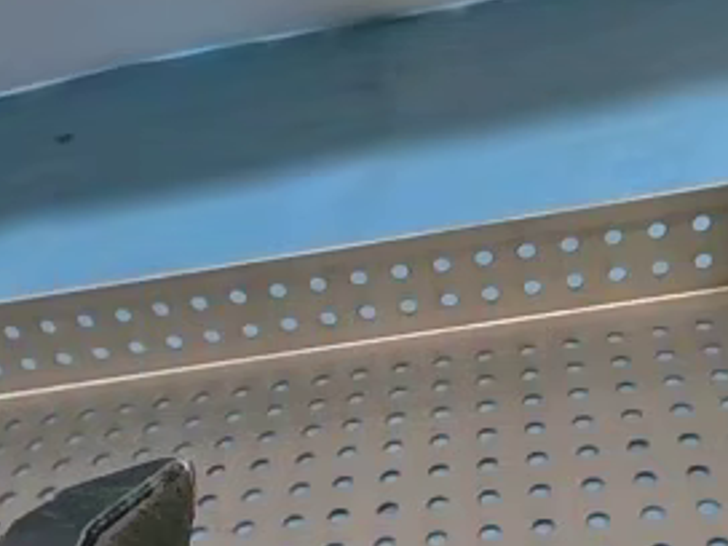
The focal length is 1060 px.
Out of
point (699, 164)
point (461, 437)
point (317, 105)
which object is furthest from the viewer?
point (317, 105)

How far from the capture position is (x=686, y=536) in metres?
0.27

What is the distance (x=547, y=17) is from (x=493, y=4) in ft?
0.18

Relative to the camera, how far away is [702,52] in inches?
22.22

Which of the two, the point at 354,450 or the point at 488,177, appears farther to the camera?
the point at 488,177

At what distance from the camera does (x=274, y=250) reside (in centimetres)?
47.5

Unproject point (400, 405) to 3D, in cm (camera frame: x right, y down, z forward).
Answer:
(1.2, 4.5, 35.3)

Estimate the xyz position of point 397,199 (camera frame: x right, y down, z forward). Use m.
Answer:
(0.015, -0.032, 0.492)

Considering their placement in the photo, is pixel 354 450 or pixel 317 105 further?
pixel 317 105

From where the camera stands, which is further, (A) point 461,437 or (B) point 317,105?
(B) point 317,105

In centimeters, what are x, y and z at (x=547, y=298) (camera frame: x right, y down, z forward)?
(6.5, 1.0, 37.8)

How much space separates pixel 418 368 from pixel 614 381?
0.07 meters

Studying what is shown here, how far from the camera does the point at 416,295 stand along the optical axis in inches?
15.04

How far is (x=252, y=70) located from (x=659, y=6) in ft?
0.83

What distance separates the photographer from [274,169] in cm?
55.2

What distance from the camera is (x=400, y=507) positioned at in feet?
1.01

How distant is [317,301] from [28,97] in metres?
0.45

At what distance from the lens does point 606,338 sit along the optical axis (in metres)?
0.36

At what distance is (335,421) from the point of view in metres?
0.35

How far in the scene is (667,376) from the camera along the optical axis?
1.092 feet

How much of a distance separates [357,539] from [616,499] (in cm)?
7.4

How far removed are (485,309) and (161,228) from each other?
0.20m

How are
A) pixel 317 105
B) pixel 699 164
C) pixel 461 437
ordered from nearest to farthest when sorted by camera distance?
pixel 461 437, pixel 699 164, pixel 317 105
